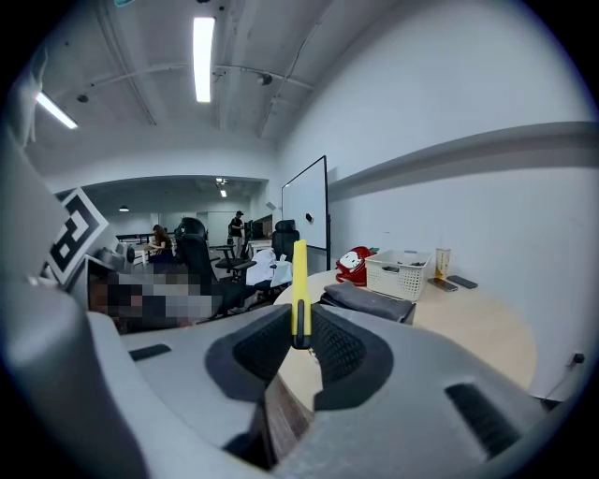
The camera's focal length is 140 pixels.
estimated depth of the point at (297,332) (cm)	9.7
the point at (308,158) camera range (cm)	174.7
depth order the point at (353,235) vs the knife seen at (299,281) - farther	point at (353,235)
